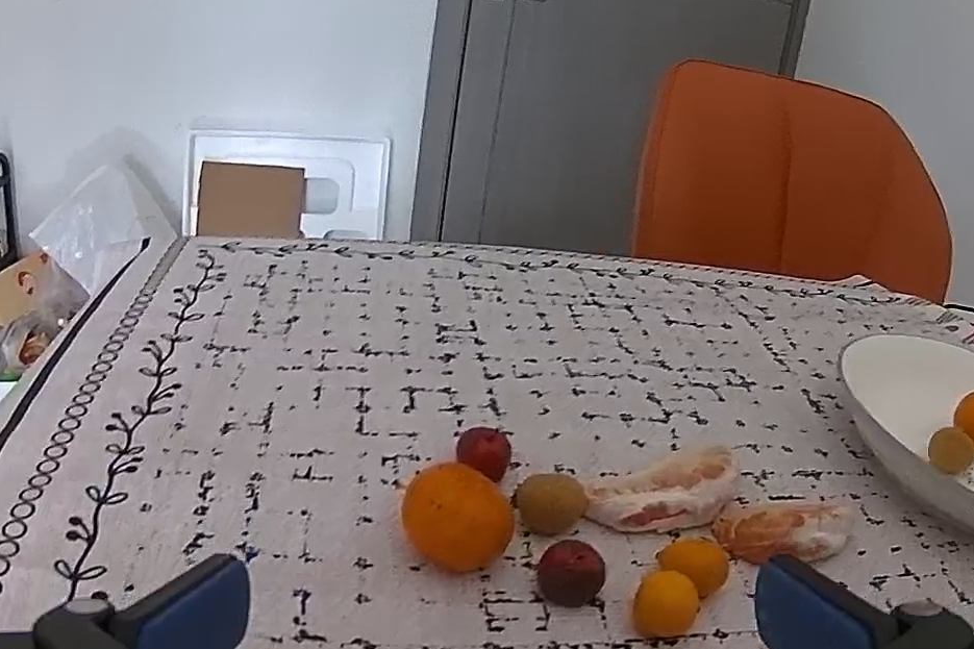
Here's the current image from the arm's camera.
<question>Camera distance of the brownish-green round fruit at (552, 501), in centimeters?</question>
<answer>approximately 30.8 centimeters</answer>
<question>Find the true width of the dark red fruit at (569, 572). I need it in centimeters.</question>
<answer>approximately 2.5 centimeters</answer>
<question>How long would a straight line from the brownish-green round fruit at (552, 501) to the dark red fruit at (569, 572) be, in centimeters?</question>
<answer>approximately 4.0 centimeters</answer>
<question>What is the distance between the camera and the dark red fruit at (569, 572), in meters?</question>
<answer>approximately 0.274 meters</answer>
